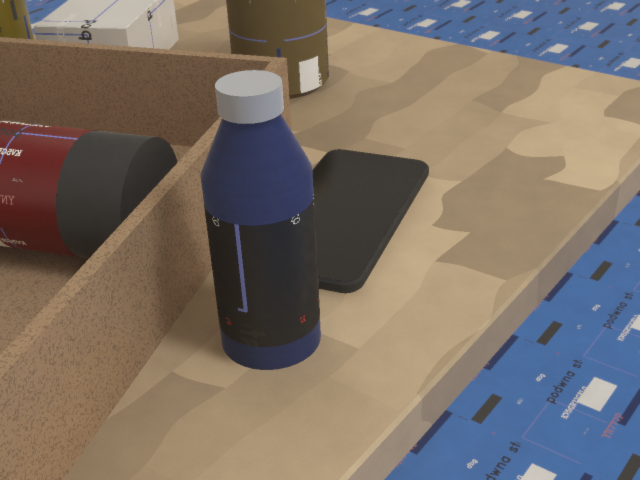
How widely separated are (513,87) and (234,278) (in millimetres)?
402

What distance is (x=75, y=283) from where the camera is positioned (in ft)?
1.31

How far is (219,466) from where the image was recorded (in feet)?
1.32

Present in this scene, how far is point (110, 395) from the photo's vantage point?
43.3 centimetres

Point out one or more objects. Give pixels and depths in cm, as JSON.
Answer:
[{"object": "bottle", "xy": [261, 227], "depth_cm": 41.2}]

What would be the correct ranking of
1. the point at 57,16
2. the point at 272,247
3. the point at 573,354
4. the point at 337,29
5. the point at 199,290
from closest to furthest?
the point at 272,247 → the point at 199,290 → the point at 57,16 → the point at 337,29 → the point at 573,354

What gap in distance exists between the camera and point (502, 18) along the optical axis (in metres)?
2.73

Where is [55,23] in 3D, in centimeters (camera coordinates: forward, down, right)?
(76.9, -18.5, -22.6)

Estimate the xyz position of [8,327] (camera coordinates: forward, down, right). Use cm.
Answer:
(49.2, 4.8, -17.0)

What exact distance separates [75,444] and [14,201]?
165 mm

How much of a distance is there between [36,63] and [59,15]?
132 mm

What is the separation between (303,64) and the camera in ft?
2.39

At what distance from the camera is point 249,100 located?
1.283ft

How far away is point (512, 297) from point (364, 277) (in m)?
0.08

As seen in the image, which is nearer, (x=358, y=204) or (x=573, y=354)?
(x=358, y=204)

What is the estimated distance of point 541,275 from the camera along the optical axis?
529 mm

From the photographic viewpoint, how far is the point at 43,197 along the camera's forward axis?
0.50m

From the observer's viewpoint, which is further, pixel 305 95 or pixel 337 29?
pixel 337 29
